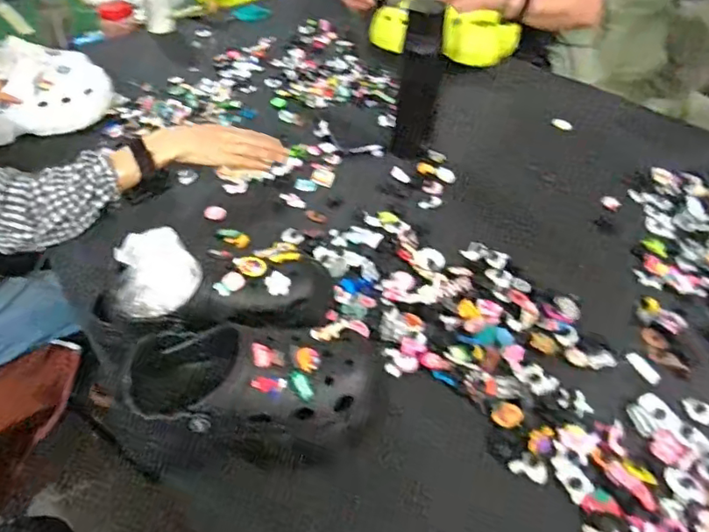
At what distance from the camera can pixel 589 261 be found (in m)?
0.72

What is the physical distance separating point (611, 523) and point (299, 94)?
2.645ft

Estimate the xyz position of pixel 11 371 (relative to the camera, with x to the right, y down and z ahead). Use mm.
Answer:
(-609, 187, 934)

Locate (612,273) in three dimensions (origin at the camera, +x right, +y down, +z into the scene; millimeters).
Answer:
(308, 6, 710)

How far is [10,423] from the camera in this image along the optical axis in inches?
35.49

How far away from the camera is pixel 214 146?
2.564ft

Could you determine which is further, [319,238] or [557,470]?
[319,238]

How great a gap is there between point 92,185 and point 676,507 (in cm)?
70.1

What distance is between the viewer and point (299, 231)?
0.74m

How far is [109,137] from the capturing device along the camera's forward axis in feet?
2.93

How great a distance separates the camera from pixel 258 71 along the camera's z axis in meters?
1.09

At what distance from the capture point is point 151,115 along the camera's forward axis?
0.93m

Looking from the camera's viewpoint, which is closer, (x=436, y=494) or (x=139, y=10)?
(x=436, y=494)

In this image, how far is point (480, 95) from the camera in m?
1.06

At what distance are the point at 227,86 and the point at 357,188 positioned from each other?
0.41 meters

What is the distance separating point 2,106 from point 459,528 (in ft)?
2.93

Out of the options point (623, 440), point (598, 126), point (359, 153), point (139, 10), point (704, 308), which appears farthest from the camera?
point (139, 10)

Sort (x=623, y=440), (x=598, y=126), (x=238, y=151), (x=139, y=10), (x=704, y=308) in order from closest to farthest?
(x=623, y=440) < (x=704, y=308) < (x=238, y=151) < (x=598, y=126) < (x=139, y=10)

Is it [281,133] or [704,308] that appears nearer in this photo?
[704,308]

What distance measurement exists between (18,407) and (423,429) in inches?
28.99

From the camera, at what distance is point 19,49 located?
92.1 centimetres

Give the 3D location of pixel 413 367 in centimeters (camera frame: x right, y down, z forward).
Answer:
(5.8, 10.4, 59.7)

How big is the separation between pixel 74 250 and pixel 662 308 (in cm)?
94.4
